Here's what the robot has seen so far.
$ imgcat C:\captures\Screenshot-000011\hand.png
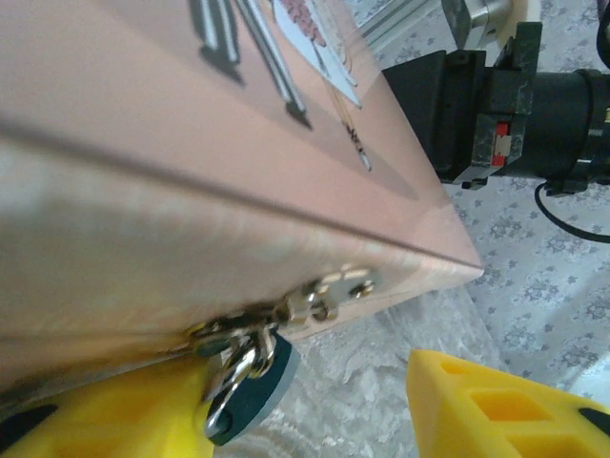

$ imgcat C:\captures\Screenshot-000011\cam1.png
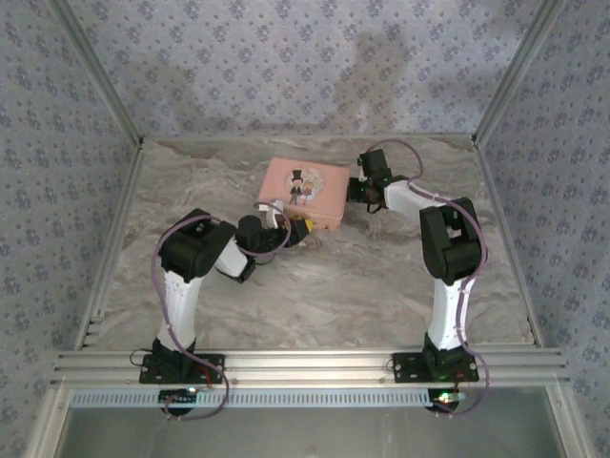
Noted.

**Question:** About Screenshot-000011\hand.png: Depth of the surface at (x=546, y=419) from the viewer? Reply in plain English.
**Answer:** 6.0 centimetres from the camera.

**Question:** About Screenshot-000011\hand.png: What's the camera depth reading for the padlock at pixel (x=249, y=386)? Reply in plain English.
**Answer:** Its depth is about 8.9 centimetres.

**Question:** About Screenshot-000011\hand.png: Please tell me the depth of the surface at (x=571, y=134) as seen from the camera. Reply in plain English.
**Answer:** The depth is 18.1 centimetres.

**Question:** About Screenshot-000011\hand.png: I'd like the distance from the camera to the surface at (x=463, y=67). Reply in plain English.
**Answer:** 19.8 centimetres.

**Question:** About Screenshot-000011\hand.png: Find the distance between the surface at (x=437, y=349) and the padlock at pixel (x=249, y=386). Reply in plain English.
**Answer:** Roughly 28.8 centimetres in a straight line.

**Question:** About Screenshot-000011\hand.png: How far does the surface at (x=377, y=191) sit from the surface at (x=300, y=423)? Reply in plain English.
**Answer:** Looks like 10.9 centimetres.

